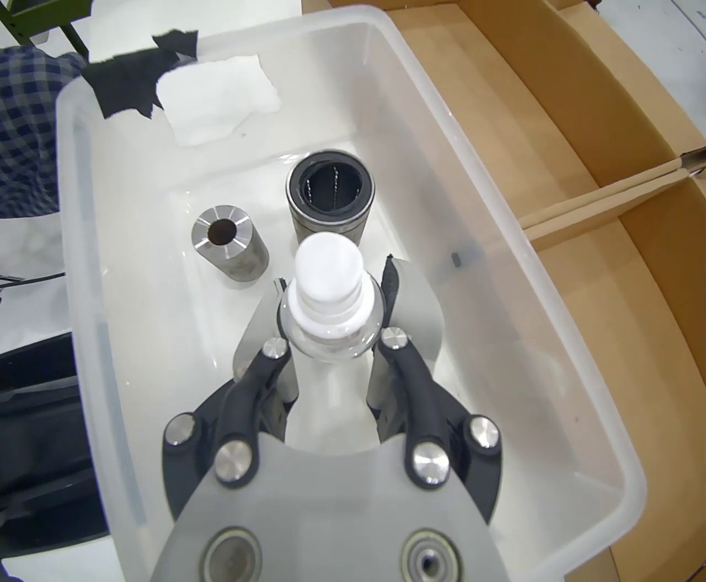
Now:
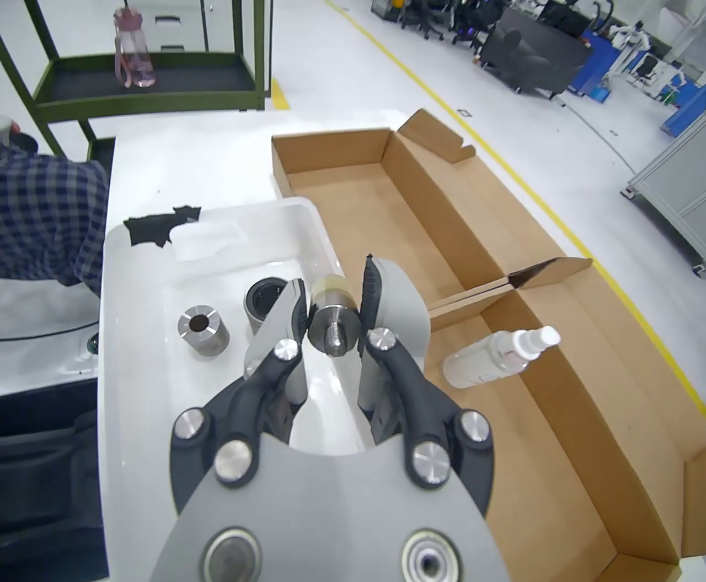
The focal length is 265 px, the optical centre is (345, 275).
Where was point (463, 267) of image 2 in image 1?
[598, 148]
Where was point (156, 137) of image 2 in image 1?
[145, 0]
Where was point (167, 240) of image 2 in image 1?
[155, 104]
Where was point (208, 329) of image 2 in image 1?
[236, 242]
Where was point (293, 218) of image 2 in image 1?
[348, 57]
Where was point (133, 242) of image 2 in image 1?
[106, 112]
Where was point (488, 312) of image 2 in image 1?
[634, 215]
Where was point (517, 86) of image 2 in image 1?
out of view
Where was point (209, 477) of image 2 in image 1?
on the gripper
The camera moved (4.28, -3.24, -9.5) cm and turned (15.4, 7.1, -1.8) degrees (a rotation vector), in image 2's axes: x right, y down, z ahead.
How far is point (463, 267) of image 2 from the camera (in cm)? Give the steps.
Match in image 1: (598, 148)
Lens distortion: too large to triangulate
Depth by eye ~ 37.9 cm
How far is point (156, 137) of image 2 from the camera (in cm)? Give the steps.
Match in image 1: (145, 0)
Lens distortion: too large to triangulate
Depth by eye ~ 44.4 cm
